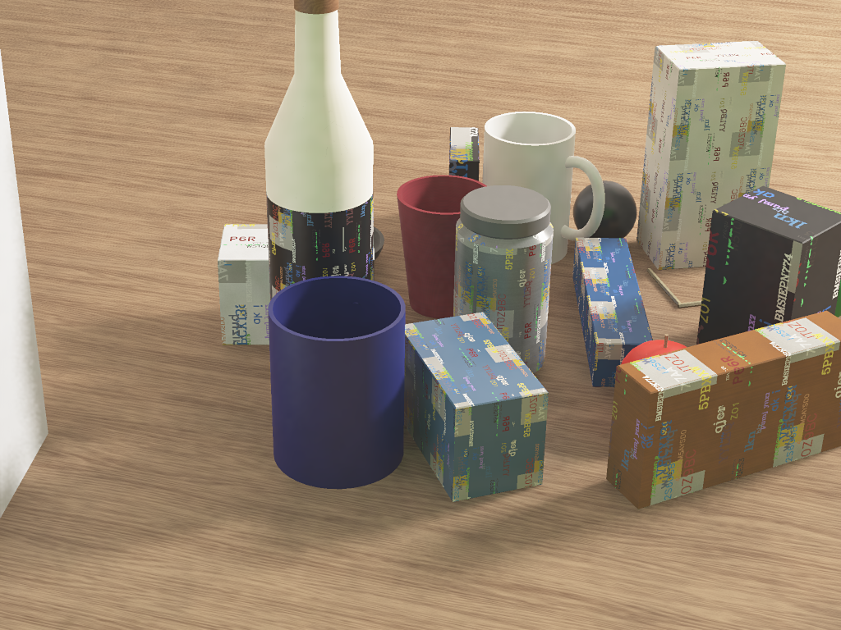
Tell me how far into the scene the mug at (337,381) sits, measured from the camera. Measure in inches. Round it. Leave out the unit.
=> 38
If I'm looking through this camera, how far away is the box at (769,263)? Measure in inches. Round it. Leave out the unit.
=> 43
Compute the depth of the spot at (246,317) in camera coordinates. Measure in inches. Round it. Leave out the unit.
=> 45
